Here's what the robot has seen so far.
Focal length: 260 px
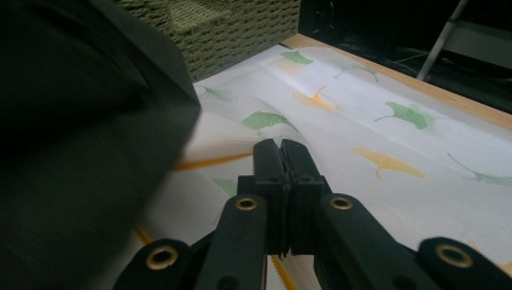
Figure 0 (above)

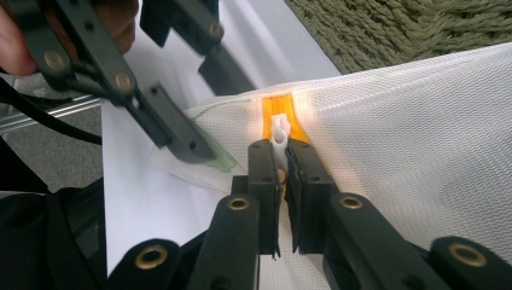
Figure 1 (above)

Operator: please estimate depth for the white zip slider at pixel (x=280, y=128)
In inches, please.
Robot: around 3.8 inches
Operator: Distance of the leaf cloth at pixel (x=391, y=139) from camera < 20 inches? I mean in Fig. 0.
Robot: yes
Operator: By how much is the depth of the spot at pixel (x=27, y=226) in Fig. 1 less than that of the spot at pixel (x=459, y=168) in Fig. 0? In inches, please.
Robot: 1.7 inches
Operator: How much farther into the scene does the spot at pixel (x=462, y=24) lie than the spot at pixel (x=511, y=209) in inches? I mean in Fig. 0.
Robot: around 39.0 inches
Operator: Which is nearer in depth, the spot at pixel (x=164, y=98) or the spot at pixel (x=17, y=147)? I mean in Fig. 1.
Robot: the spot at pixel (x=164, y=98)
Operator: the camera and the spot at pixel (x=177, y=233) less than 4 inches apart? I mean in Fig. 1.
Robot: no
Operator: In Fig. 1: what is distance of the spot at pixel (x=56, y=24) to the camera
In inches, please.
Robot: around 4.3 inches
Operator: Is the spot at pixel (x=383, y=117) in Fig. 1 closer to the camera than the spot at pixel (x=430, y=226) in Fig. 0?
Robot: yes
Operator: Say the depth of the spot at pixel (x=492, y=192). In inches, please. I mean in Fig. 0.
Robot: around 9.7 inches
